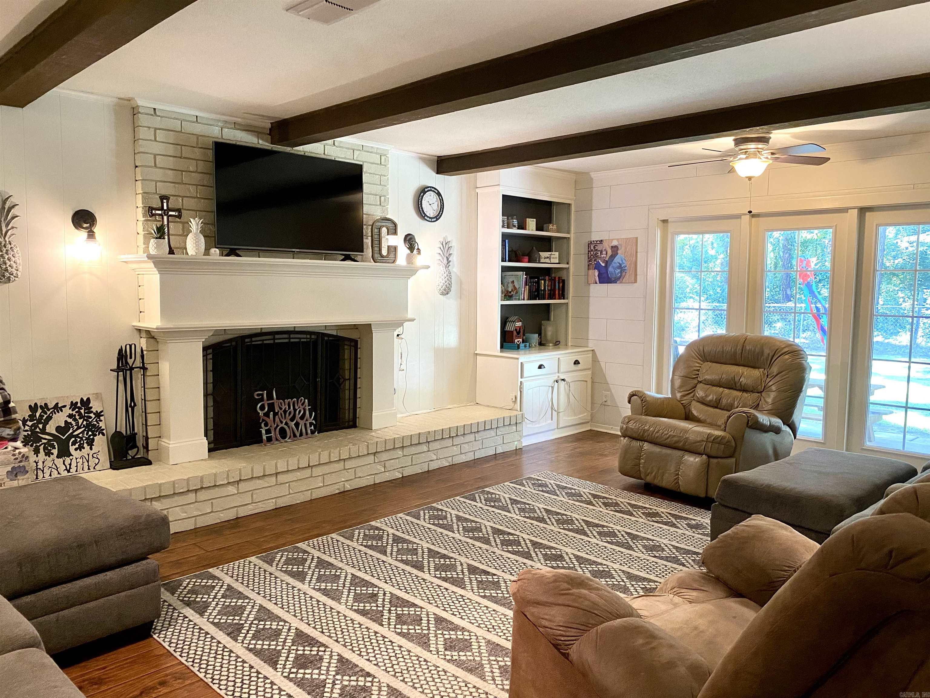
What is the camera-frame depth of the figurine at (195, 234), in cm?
415.0
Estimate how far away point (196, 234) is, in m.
4.093
